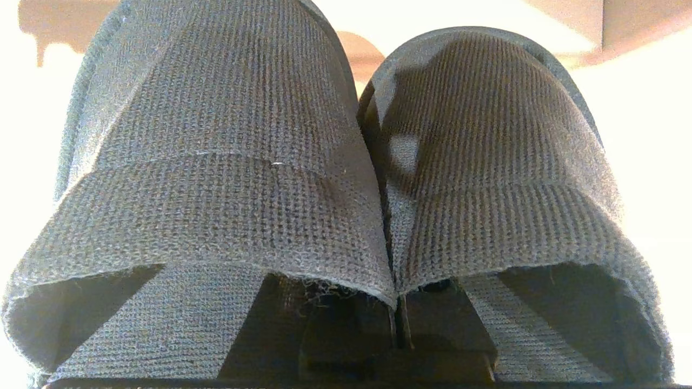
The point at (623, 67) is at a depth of 37.1 cm.
